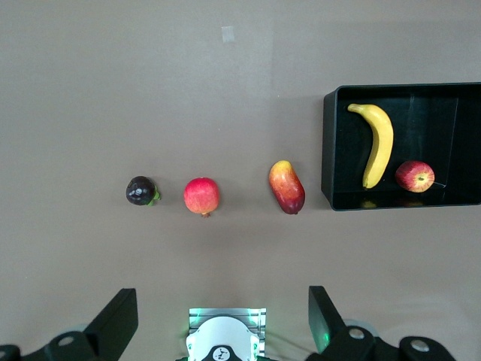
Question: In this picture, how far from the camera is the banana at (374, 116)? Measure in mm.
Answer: 605 millimetres

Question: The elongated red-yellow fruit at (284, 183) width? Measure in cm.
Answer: 6.3 centimetres

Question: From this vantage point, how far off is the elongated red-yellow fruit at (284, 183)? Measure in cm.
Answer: 61.9 centimetres

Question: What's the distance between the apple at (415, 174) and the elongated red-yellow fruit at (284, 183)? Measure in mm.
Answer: 280 millimetres

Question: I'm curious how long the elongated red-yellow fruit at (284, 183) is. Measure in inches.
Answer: 4.5 inches

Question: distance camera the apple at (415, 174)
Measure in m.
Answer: 0.616 metres

